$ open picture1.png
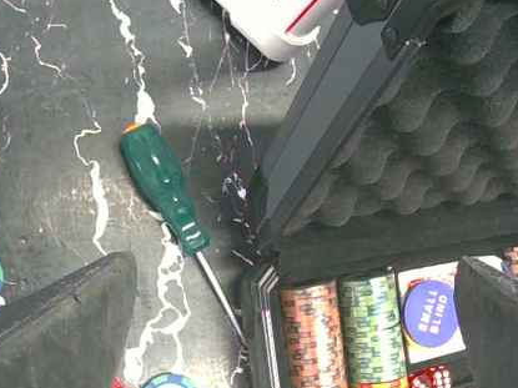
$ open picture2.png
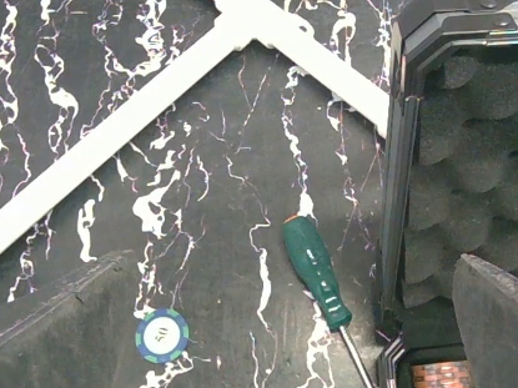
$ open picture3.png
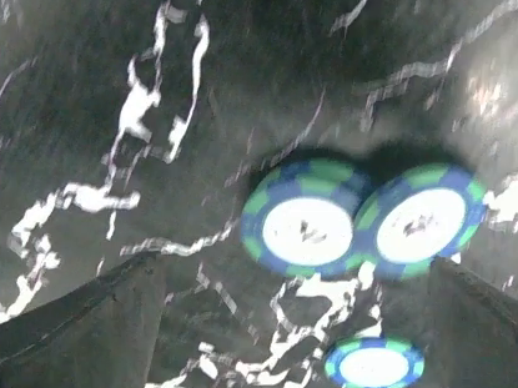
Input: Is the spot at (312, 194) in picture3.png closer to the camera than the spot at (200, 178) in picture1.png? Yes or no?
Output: yes
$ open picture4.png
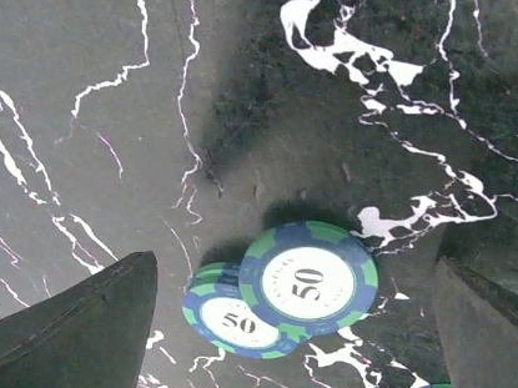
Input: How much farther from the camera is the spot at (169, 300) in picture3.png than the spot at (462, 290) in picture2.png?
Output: 0.066 m
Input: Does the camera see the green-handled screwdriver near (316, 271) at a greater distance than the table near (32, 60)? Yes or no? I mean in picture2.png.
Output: no
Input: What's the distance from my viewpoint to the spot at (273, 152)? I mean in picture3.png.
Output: 0.150 m
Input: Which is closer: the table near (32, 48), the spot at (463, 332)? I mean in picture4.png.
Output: the spot at (463, 332)
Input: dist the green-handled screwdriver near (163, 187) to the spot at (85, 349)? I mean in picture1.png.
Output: 0.223 m
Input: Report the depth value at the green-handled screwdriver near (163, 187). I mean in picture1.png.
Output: 0.337 m
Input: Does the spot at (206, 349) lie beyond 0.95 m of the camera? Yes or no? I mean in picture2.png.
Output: no
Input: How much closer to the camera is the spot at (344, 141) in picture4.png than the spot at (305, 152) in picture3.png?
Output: 0.021 m
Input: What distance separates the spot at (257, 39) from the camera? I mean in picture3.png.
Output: 0.128 m
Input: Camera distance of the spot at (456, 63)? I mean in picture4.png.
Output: 0.106 m
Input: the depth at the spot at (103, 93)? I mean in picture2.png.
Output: 0.491 m
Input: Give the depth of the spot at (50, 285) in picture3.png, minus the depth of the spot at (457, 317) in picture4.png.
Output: 0.084 m
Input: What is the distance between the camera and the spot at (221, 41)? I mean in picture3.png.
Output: 0.129 m
